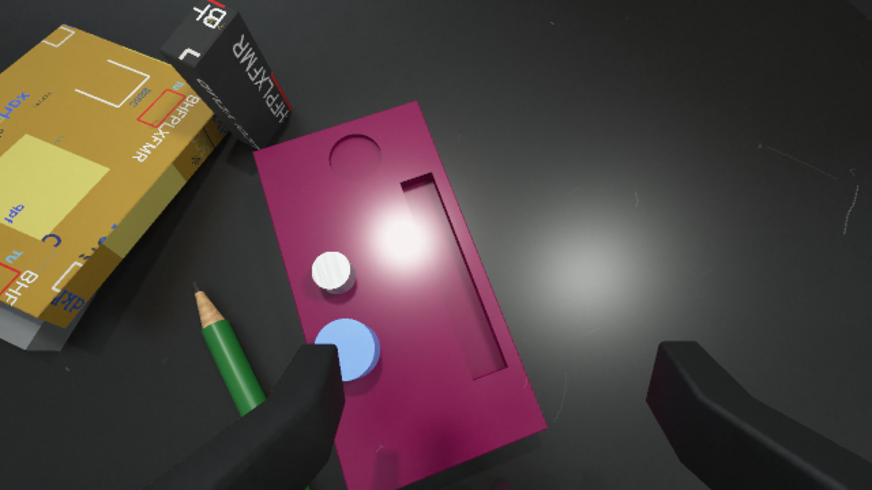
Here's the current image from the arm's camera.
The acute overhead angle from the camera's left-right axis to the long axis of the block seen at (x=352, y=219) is 70°.
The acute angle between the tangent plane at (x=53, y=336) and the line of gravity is 0°.
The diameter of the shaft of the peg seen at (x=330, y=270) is 17 millimetres.
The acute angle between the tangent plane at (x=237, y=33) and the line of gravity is 0°.
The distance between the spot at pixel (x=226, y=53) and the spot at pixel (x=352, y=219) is 94 millimetres.
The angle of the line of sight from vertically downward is 15°.
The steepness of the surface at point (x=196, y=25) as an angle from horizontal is 0°.
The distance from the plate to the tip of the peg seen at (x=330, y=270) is 15 millimetres.
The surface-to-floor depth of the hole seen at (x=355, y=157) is 3 millimetres.
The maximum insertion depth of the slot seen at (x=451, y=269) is 9 millimetres.
